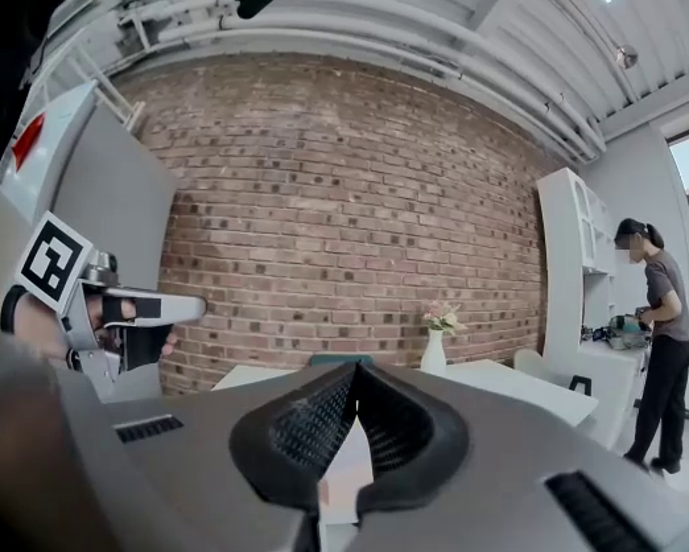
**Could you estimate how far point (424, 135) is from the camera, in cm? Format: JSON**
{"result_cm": 96.1}

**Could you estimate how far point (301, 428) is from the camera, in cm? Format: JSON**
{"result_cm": 6.1}

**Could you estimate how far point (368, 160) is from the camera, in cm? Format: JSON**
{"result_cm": 89.8}

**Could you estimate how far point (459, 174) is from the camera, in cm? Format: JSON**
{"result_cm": 98.3}

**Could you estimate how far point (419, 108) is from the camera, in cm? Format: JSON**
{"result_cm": 97.0}

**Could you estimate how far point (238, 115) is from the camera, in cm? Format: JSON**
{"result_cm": 80.9}

